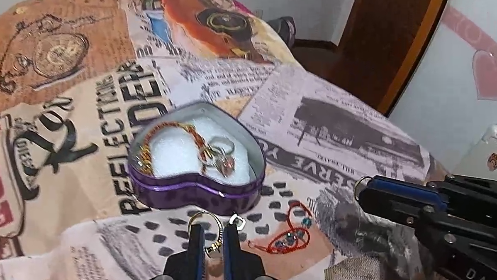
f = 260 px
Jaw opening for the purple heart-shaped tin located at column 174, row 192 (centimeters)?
10.0

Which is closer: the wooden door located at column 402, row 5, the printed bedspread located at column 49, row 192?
printed bedspread

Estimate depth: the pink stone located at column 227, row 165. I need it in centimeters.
18.9

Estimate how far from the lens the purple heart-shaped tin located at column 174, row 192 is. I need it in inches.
6.8

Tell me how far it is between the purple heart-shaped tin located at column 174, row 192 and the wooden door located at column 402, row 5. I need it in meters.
2.008

